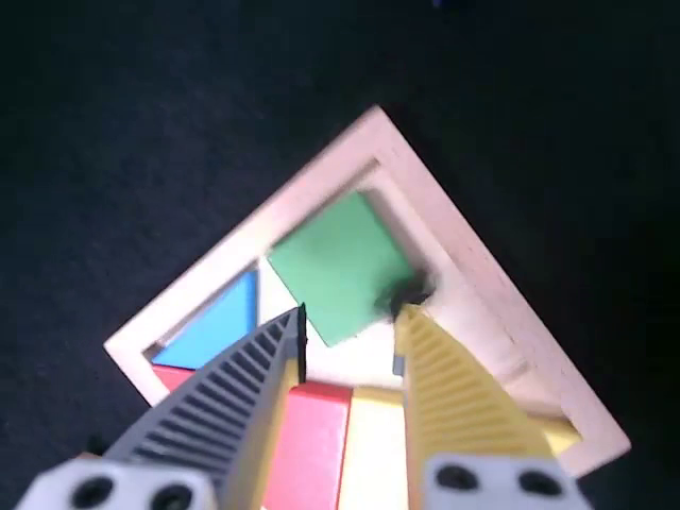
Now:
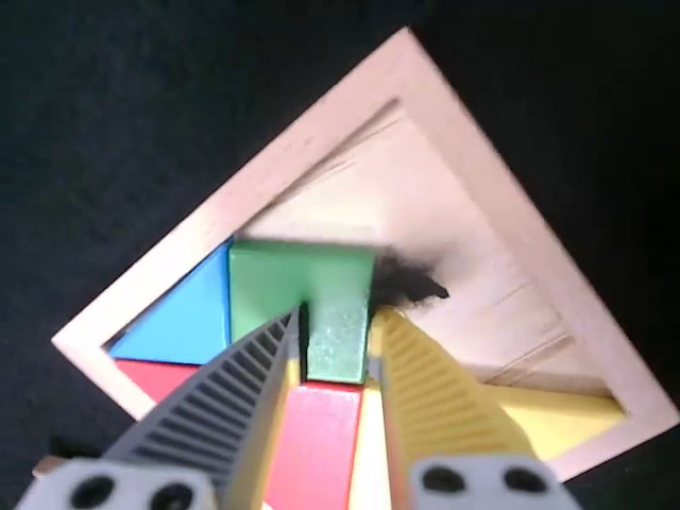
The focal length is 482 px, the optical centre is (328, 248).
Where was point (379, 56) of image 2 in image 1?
[362, 129]
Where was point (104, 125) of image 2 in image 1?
[162, 177]
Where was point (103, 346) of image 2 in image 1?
[144, 353]
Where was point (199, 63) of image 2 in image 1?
[234, 133]
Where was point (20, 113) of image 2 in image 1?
[103, 166]
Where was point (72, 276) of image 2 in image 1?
[125, 293]
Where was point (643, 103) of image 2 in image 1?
[569, 166]
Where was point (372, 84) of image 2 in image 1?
[357, 148]
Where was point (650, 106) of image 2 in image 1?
[575, 168]
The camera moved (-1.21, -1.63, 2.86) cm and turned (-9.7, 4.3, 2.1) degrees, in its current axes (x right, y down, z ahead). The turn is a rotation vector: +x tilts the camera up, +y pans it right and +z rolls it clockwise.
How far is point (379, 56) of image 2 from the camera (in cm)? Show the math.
Same point in image 1: (362, 129)
Lens distortion: small
Without the rotation = (362, 129) rotated by (9.7, -4.3, -2.1) degrees = (320, 38)
Shift in x = 320 - 379 = -59 px
Pixels from centre = 320 - 328 = -8 px
Depth = (focal length × move right - pixels from centre × move ahead) / shift = (482 × (-1.21) - (-8) × 2.86) / (-59) = (-583.22 - (-22.88)) / (-59) = -560.34 / (-59) = 9.5 cm
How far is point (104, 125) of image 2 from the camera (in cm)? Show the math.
Same point in image 1: (162, 177)
Lens distortion: small
Without the rotation = (162, 177) rotated by (9.7, -4.3, -2.1) degrees = (108, 94)
Shift in y = 94 - 125 = -31 px
Pixels from centre = 94 - 248 = -154 px
Depth = (focal length × move down - pixels from centre × move ahead) / shift = (482 × (-1.63) - (-154) × 2.86) / (-31) = (-785.66 - (-440.44)) / (-31) = -345.22 / (-31) = 11.1 cm
